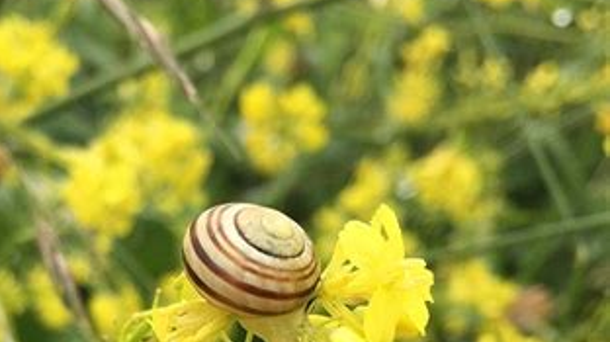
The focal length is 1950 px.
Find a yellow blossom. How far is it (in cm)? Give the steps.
Pixel: (380, 278)
Edges: (354, 221), (405, 335)
Apparent size = sqrt((405 - 354)^2 + (335 - 221)^2) = 125 px
True size: about 1.5 cm
Distance from the camera = focal length * true size / apparent size = 1950 * 1.5 / 125 = 23.4 cm
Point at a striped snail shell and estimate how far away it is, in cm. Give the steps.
Pixel: (251, 260)
Edges: (184, 237), (317, 282)
Apparent size = sqrt((317 - 184)^2 + (282 - 237)^2) = 140 px
True size: about 1.6 cm
Distance from the camera = focal length * true size / apparent size = 1950 * 1.6 / 140 = 22.3 cm
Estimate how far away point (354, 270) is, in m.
0.247
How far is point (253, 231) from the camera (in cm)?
22.7
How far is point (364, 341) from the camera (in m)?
0.242
